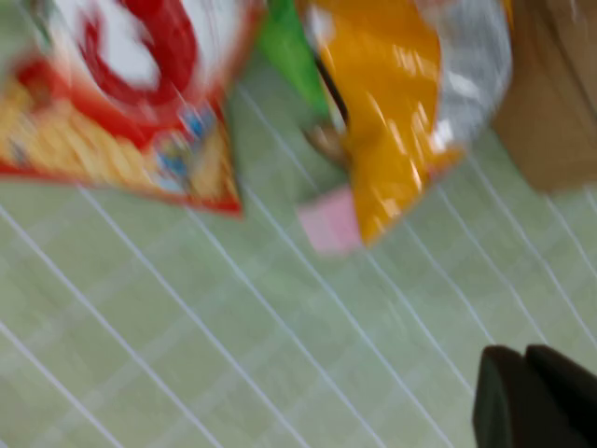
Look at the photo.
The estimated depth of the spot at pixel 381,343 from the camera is 0.408 m.
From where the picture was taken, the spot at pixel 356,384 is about 0.400 m away.
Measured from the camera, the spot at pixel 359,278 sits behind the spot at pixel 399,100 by 0.088 m.
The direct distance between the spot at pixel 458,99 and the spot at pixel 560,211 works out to 0.230 m.
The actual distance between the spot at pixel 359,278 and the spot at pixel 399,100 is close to 0.138 m.
